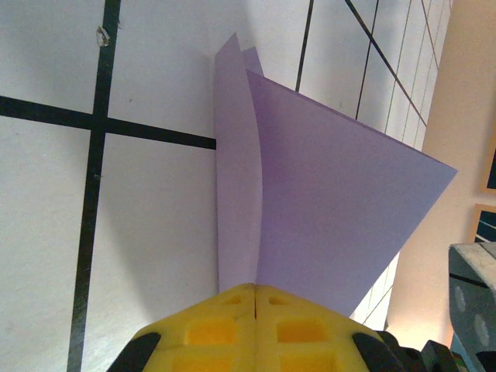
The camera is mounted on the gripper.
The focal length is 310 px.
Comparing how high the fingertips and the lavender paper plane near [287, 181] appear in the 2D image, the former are lower.
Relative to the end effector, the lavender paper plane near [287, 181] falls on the right.
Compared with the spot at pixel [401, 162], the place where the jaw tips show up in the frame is lower.
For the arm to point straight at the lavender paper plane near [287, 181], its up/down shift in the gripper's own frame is 0.021 meters up.
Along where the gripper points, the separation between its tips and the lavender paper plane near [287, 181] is 0.040 meters.
